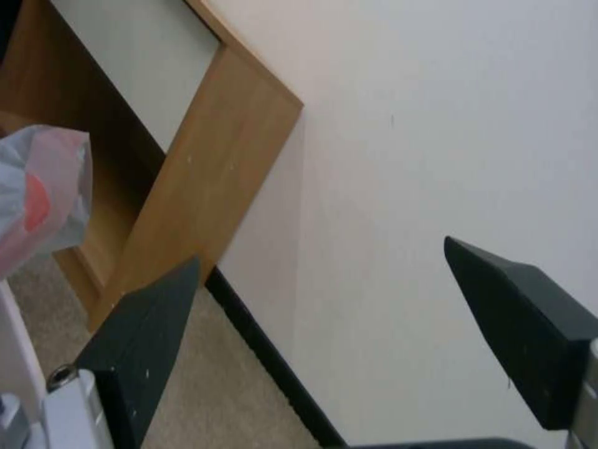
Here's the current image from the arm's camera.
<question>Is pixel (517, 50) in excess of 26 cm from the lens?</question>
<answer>yes</answer>
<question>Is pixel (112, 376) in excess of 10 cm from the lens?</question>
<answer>no</answer>
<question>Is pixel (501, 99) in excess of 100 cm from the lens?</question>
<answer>no</answer>
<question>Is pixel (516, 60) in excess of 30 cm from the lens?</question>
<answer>yes</answer>
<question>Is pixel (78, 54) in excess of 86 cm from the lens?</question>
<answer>no</answer>
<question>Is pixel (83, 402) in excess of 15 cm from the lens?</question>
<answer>no</answer>
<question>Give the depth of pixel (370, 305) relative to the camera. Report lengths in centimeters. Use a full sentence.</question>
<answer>In this image, the depth of pixel (370, 305) is roughly 67.9 cm.</answer>
